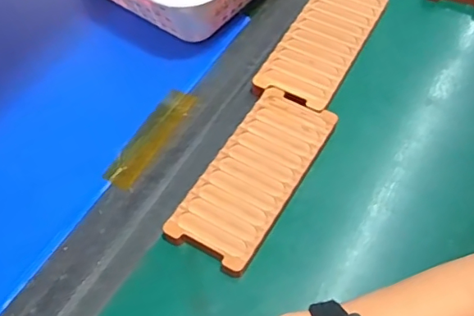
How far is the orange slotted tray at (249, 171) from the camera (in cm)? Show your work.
Edges: (327, 109), (225, 271)
True size ≈ 16.6 cm
Size in the image = √((327 - 225)² + (271 - 109)²) = 191 px
Focal length ≈ 520 px
Depth = focal length · true size / size in the image = 520 · 16.6 / 191 = 45.2 cm
